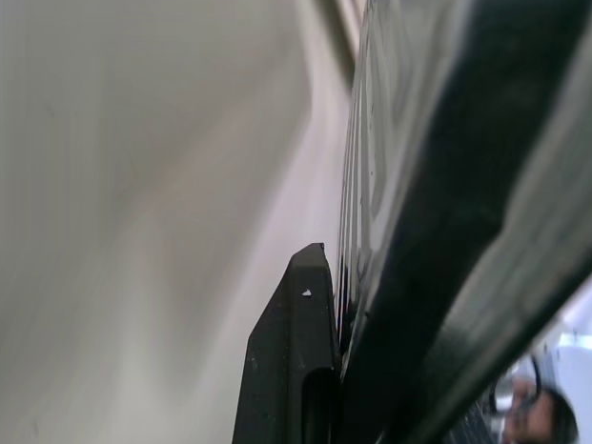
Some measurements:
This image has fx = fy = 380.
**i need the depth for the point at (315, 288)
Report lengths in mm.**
77 mm

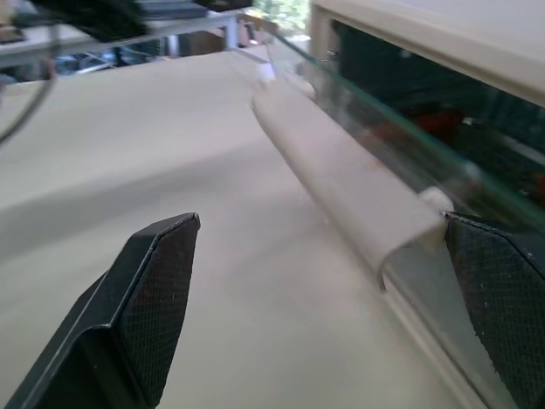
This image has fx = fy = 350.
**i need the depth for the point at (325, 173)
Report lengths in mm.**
123 mm

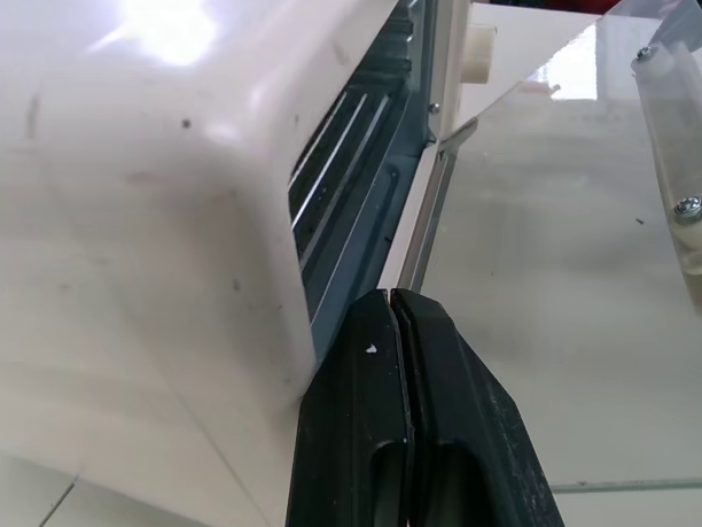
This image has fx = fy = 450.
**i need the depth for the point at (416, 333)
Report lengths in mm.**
74 mm

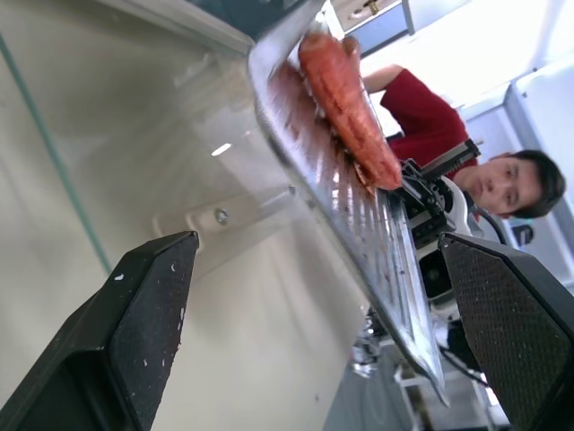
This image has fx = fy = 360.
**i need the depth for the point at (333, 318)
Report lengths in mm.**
344 mm

